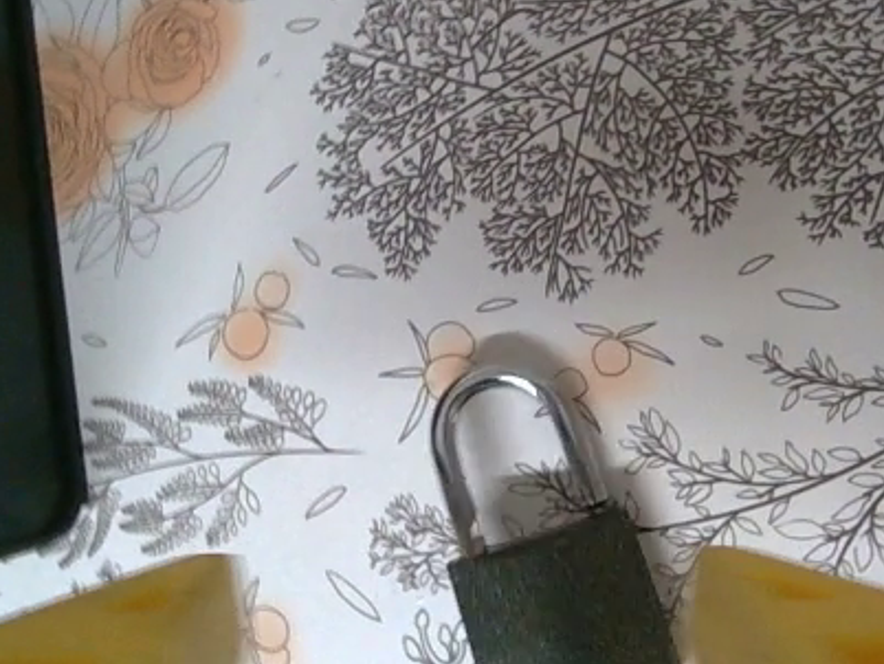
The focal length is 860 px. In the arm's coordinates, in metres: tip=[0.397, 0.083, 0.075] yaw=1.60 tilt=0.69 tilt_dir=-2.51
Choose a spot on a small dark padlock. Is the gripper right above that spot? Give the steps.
Small dark padlock: at (564, 621)
Going straight down, the gripper lands at: (600, 510)
Error right in the image: about -0.007 m
Error up in the image: about -0.018 m
Image right, in the arm's axes = (cos(yaw), sin(yaw)) = (cos(1.60), sin(1.60)) = (-0.029, 1.000)
Image up, in the arm's axes = (-sin(yaw), cos(yaw)) = (-1.000, -0.029)
Move = error right * image right + error up * image up = -0.007 * (-0.029, 1.000) + (-0.018) * (-1.000, -0.029) = (0.018, -0.006) m
New position = tip + move = (0.397, 0.083) + (0.018, -0.006) = (0.415, 0.077) m
Distance to move = sqrt(0.018^2 + (-0.006)^2) = 0.019 m
Lined up (within 0.02 m)? 0.019 < 0.02, so yes
